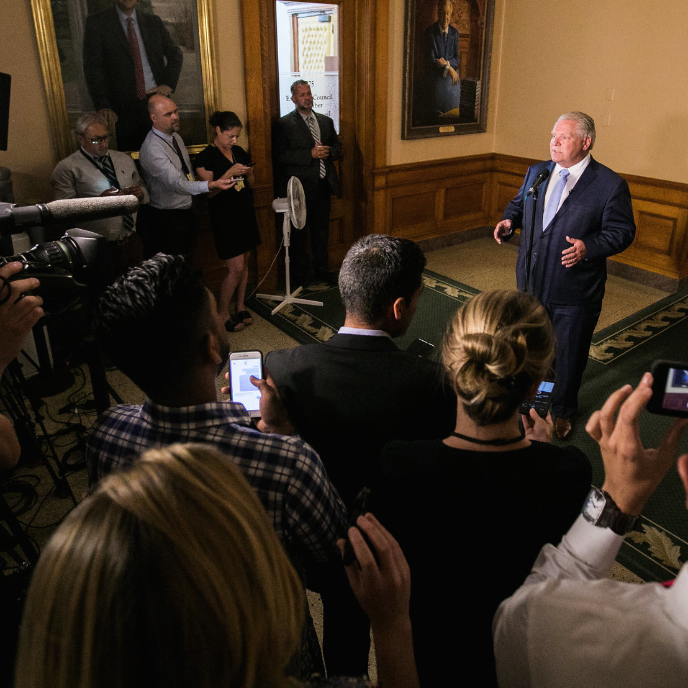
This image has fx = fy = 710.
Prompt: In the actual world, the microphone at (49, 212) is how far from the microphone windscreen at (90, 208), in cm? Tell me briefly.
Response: That's roughly 6 centimeters.

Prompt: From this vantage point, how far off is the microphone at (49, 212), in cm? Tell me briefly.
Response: Depth: 102 centimeters.

